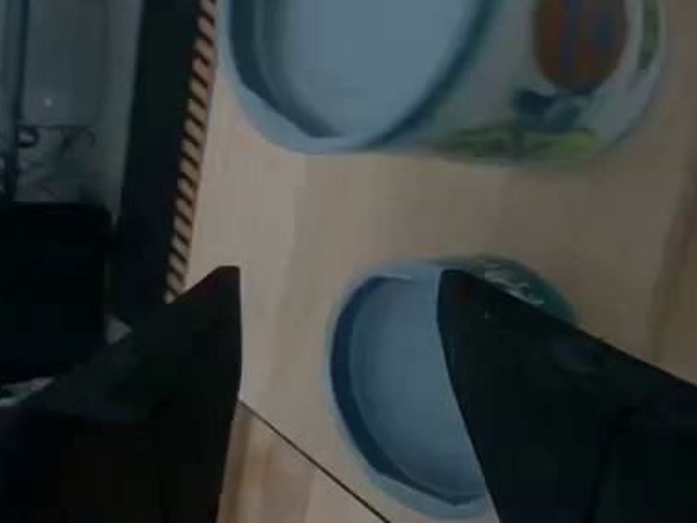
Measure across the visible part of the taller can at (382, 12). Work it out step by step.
True span: about 9.5 cm
Edge pixels: (225, 12), (659, 12)
Span in pixels = 659 - 225 = 434 px
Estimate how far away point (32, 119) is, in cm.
255.3
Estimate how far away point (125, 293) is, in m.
2.109
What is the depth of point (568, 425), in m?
0.067
